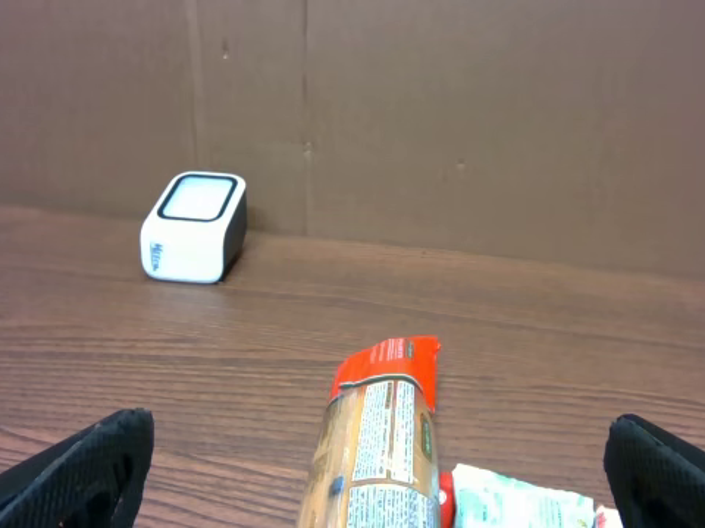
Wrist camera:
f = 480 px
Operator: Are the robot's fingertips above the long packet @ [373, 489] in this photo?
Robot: Yes.
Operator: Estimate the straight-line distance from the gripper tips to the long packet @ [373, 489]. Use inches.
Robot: About 5.2 inches.
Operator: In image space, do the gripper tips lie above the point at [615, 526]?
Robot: Yes.
